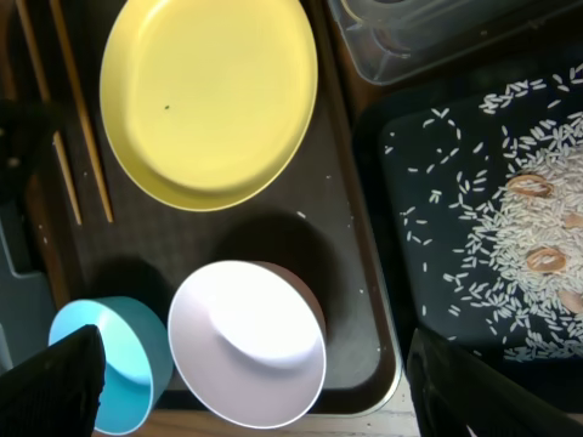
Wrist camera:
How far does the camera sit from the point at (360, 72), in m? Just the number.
0.262
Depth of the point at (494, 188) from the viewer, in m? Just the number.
0.248
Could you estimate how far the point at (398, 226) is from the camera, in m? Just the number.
0.270
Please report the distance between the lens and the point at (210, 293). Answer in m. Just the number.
0.295
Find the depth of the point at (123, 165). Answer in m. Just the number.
0.315
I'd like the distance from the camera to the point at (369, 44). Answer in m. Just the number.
0.258
